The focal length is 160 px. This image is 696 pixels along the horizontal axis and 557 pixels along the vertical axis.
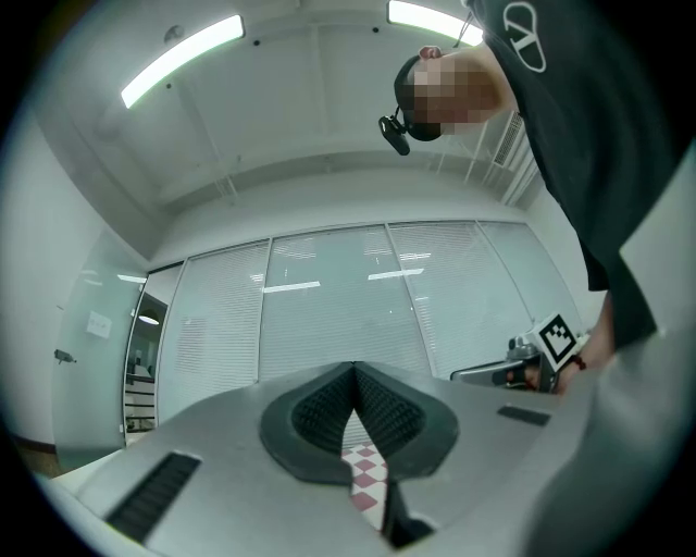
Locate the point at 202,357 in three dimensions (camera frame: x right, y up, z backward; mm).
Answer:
(-1100, -589, -925)

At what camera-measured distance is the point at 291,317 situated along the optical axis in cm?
107.2

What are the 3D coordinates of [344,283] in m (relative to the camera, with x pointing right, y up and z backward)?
(-0.033, -0.029, -1.178)

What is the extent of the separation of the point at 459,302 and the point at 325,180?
1912 millimetres

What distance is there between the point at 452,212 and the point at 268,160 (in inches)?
83.48

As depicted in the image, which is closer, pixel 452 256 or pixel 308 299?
pixel 308 299

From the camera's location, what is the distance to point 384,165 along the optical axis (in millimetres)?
1876

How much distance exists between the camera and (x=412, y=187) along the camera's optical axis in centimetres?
170.7

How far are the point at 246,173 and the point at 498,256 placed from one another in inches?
118.47

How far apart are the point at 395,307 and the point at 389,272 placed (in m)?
0.274

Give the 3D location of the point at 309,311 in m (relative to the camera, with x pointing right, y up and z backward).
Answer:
(-0.267, -0.220, -1.087)

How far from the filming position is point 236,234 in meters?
1.444

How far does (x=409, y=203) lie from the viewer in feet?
5.120

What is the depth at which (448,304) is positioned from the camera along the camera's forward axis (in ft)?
3.533

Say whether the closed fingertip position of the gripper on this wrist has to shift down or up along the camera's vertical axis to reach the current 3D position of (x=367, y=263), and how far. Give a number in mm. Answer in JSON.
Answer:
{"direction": "up", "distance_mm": 174}

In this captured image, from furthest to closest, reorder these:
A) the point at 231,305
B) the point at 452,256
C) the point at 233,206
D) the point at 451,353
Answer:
the point at 233,206 → the point at 452,256 → the point at 231,305 → the point at 451,353

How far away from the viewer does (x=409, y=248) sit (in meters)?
1.313

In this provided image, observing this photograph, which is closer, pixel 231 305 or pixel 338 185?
pixel 231 305

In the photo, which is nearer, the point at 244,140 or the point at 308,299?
the point at 308,299

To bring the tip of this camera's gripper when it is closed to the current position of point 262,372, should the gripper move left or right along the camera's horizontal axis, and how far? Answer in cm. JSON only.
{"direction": "left", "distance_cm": 55.8}

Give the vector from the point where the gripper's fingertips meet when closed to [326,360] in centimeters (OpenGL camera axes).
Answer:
(-14.1, -44.2, -82.4)

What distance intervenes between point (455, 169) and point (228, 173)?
3002 mm

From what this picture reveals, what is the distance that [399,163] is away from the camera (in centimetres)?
185.1

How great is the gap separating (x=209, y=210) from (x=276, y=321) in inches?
76.40

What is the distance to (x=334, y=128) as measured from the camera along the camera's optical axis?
1370 mm

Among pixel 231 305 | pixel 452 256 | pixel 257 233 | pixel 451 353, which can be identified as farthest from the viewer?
pixel 257 233

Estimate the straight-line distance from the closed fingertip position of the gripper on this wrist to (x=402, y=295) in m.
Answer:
1.080
